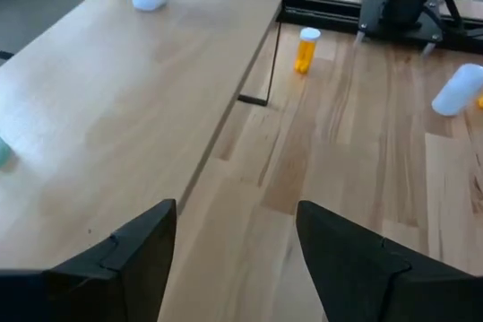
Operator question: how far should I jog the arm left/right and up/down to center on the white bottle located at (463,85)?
right by 291mm, up by 26mm
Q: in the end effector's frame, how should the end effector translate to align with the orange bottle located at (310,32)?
right by 121mm, up by 90mm
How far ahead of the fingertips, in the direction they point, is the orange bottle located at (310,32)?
348mm
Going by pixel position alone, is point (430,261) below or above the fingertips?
below
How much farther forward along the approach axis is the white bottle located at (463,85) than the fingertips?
266mm
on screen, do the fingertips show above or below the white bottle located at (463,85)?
below
